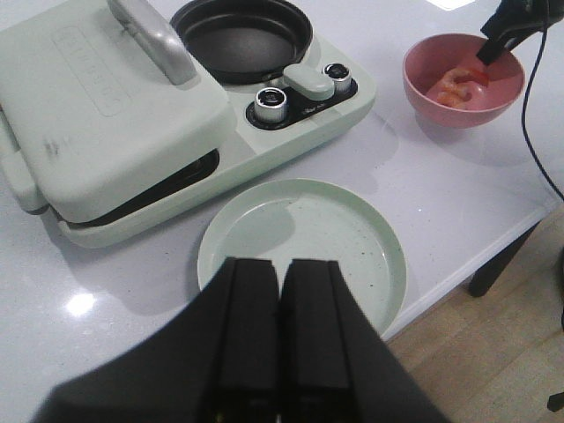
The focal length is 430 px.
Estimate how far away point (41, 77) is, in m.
0.390
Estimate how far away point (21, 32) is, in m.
0.430
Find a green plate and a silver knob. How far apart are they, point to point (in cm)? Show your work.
Green plate: at (280, 220), depth ≈ 42.5 cm
Silver knob: at (270, 100), depth ≈ 42.9 cm
Difference in the image plane ≈ 11.9 cm
Depth difference = 42.9 − 42.5 = 0.4 cm
Straight-line distance = √(difference in the image plane² + depth difference²) = √(11.9² + 0.4²) = 11.9 cm
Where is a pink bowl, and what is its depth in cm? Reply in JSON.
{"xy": [439, 53], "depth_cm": 53.5}
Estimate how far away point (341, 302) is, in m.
0.095
